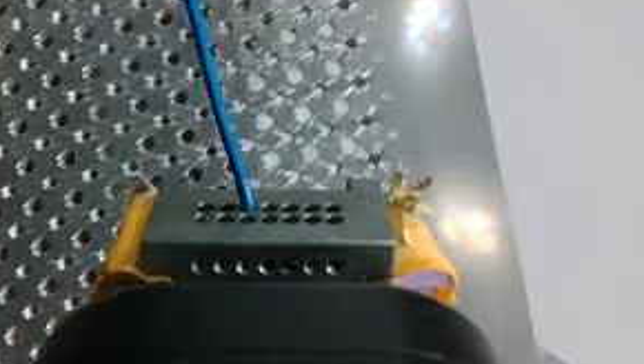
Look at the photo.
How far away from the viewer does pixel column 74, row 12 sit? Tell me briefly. 326 millimetres, roughly.
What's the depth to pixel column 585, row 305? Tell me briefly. The camera is 367 millimetres from pixel column 585, row 305.
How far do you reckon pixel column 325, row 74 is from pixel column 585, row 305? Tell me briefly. Best guess: 184 millimetres.
